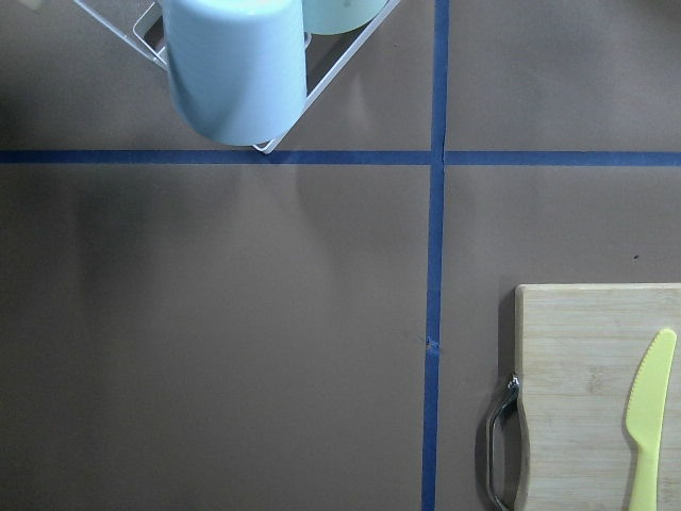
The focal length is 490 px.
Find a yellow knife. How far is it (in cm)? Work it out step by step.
Pixel: (646, 398)
Edge pixels: (625, 417), (662, 421)
Span in pixels = √((662 - 625)² + (421 - 417)²) = 37 px
True span ≈ 2.4 cm
Distance from the camera = focal length × true span / span in pixels = 490 × 2.4 / 37 = 31.8 cm
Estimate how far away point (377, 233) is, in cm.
34.9
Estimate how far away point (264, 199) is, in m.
0.355
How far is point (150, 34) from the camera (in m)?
0.352
